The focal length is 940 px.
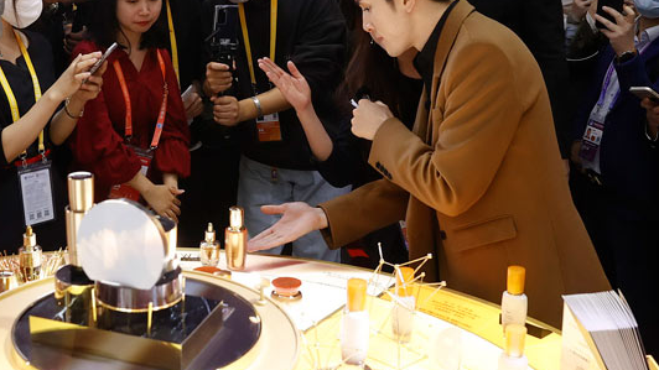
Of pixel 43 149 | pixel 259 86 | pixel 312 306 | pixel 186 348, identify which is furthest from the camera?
pixel 259 86

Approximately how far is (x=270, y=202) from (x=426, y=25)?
155 cm

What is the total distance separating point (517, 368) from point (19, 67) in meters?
2.04

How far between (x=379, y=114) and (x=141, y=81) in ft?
3.96

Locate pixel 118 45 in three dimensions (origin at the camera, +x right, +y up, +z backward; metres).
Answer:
(-0.71, 0.47, -3.17)

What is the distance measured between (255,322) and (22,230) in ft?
6.61

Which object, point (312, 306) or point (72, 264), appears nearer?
point (72, 264)

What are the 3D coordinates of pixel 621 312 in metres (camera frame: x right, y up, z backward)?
(0.44, -0.19, -1.43)

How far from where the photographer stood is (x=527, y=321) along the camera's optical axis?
5.96 ft

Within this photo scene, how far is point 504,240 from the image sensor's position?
2.16 meters

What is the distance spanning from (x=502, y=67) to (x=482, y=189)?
0.27 metres

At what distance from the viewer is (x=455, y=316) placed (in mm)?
1864

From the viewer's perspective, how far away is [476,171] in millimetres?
2044

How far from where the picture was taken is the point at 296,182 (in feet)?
11.8

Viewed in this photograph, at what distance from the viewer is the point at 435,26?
7.07 ft

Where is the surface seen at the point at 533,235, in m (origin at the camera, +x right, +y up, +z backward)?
(0.47, -0.12, -2.15)

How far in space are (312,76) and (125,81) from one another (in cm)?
71

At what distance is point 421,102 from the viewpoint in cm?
233

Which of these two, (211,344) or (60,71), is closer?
(211,344)

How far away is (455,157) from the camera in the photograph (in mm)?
2038

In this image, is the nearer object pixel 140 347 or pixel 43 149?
pixel 140 347

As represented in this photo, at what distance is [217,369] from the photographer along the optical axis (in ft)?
3.42

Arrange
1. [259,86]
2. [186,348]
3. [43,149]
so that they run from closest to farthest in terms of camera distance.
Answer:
[186,348]
[43,149]
[259,86]
